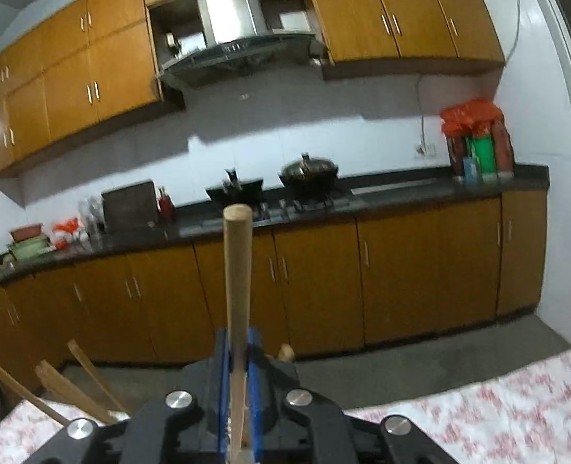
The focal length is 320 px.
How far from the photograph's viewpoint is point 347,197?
170.1 centimetres

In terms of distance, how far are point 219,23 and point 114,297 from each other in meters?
1.649

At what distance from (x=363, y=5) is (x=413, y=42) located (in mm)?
330

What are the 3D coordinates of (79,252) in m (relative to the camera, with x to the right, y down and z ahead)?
(-1.199, 0.100, 1.594)

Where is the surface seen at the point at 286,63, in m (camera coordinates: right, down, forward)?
(0.036, -1.019, 1.745)

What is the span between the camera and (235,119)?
1905 millimetres

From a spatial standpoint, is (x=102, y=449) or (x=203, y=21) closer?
(x=102, y=449)

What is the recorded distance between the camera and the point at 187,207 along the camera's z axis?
199.8 cm

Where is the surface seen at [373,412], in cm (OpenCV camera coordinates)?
(14.7, 27.4, 42.7)

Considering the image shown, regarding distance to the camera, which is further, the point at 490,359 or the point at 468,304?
the point at 468,304

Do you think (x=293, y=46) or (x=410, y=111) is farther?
(x=410, y=111)

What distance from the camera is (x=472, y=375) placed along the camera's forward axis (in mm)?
1197

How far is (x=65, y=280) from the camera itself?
1.541 metres

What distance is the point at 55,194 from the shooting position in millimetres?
2033

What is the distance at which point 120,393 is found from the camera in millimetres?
1411

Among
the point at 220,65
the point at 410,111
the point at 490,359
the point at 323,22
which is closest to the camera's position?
the point at 490,359

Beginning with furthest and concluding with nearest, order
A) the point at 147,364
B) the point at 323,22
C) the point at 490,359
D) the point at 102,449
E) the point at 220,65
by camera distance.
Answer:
the point at 147,364 > the point at 220,65 > the point at 323,22 > the point at 490,359 > the point at 102,449

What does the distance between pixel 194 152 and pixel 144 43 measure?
78.2 cm

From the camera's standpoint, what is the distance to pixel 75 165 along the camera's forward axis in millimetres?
1990

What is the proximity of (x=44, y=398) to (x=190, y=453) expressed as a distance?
6.890ft

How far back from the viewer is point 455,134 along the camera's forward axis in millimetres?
1723

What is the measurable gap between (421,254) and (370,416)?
116.1cm

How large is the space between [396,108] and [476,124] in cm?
52.9
